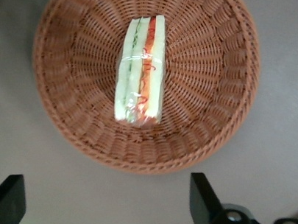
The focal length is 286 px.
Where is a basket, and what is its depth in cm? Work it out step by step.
Location: (215, 14)
Endpoints: (35, 73), (257, 47)
Apparent size = sqrt((257 - 35)^2 + (73 - 47)^2) = 224 px
True size: about 28.6 cm
Depth = focal length * true size / apparent size = 286 * 28.6 / 224 = 36.5 cm
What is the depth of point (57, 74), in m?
0.400
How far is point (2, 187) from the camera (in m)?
0.128
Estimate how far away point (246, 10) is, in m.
0.342
